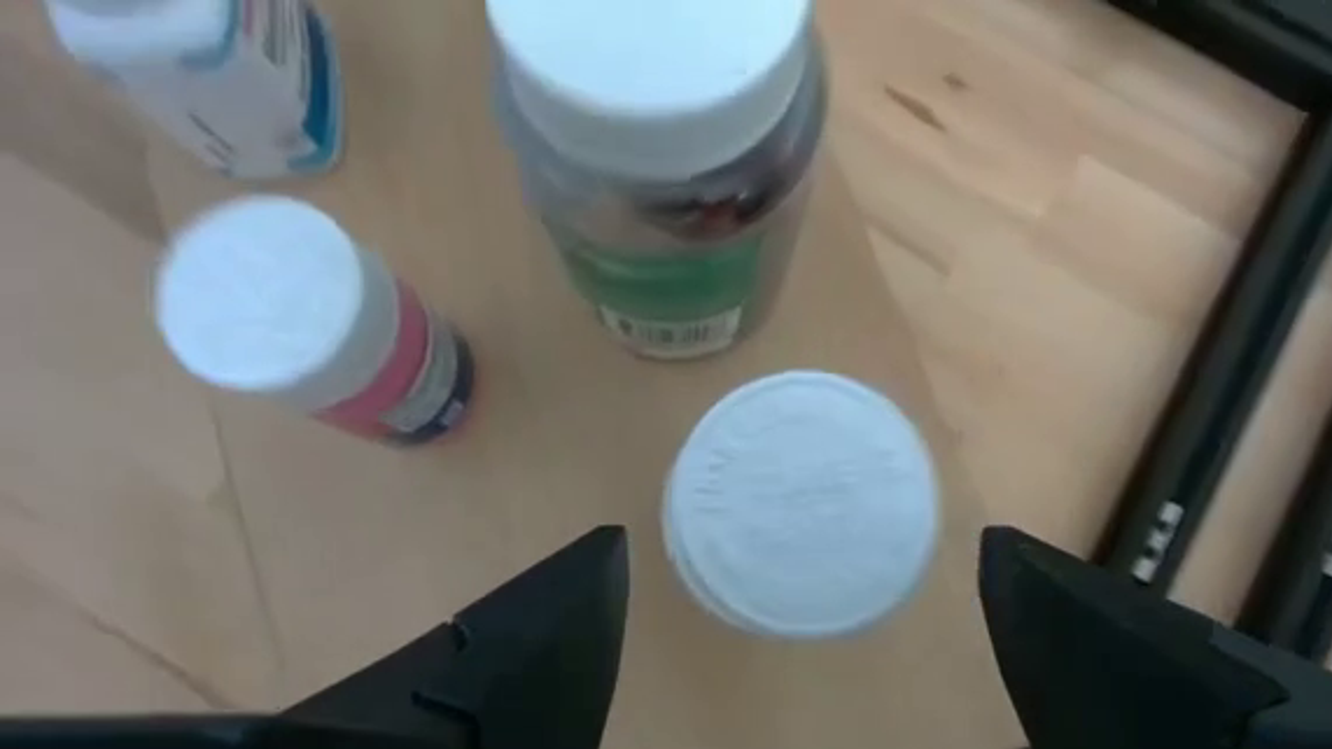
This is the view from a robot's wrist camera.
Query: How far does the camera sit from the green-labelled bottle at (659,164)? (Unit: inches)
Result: 4.6 in
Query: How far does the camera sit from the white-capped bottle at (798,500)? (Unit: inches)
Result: 4.6 in
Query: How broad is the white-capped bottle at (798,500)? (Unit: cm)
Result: 4.2 cm
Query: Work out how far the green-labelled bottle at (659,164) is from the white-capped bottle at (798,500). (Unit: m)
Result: 0.056 m
